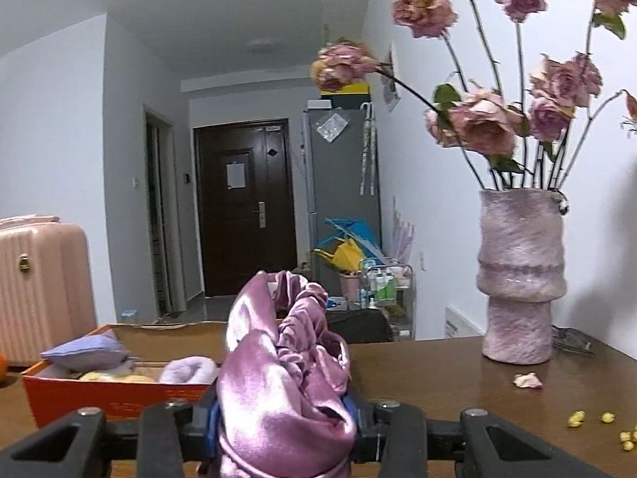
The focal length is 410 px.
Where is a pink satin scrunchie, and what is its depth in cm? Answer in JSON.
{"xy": [282, 388], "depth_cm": 10.7}
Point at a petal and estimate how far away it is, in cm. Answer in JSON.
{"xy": [528, 381], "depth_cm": 42.3}
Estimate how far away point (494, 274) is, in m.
0.500
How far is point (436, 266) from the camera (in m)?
1.655
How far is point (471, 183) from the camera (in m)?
1.163
